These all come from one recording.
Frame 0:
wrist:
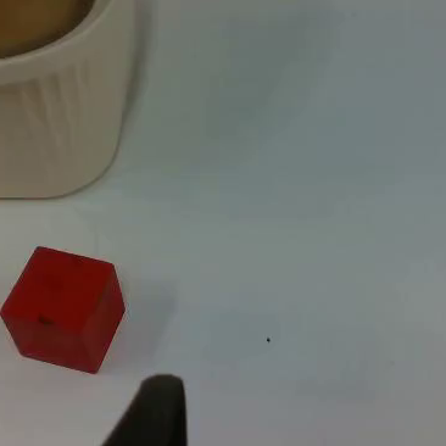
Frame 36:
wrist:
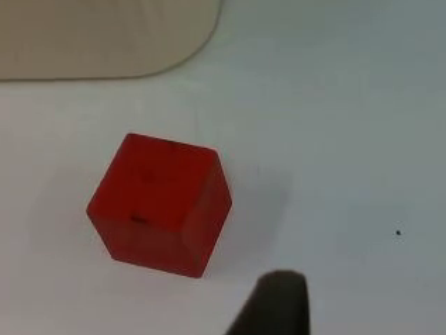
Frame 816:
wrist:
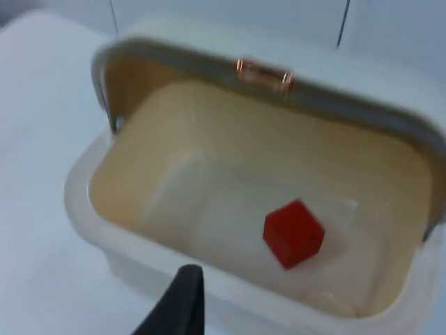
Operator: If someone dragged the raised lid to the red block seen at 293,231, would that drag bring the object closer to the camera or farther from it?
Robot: Farther.
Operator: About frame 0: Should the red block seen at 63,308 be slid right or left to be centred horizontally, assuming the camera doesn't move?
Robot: Right.
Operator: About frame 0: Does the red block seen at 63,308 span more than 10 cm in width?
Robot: No.
